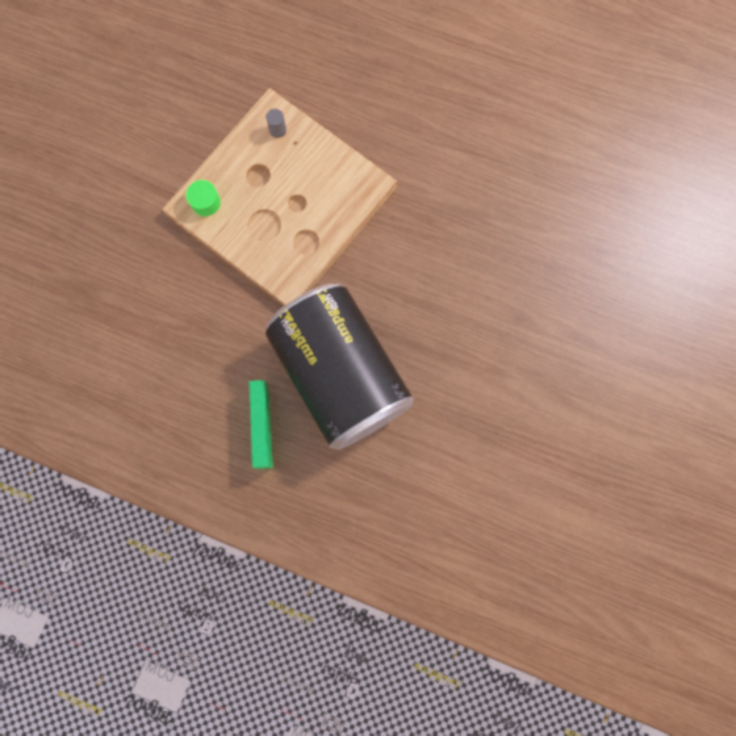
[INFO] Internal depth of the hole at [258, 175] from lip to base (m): 0.009
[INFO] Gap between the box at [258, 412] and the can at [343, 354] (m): 0.019
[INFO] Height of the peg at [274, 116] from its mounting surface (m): 0.022
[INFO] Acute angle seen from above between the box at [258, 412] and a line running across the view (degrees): 86
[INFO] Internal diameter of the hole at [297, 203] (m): 0.017
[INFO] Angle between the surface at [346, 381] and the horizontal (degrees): 5
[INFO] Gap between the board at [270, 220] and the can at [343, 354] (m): 0.012
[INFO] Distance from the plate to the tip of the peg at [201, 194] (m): 0.017
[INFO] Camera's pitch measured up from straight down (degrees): 11
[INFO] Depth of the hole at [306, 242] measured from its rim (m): 0.006
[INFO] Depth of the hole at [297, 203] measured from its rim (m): 0.008
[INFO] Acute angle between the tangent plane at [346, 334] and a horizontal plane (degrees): 25
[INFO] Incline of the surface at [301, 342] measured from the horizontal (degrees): 27
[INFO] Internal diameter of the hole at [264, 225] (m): 0.029
